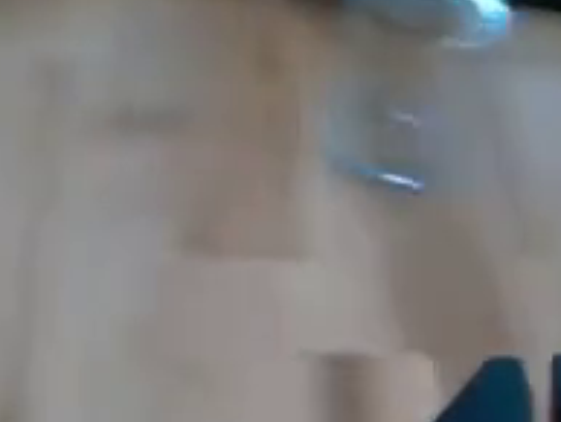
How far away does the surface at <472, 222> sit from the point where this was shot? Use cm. 38.6 centimetres.
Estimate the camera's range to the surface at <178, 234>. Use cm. 35.8 centimetres.
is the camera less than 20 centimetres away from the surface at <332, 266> No.
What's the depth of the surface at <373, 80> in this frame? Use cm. 43.5 centimetres.
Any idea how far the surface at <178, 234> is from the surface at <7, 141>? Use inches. 2.9 inches.
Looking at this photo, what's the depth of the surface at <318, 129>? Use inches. 16.1 inches.
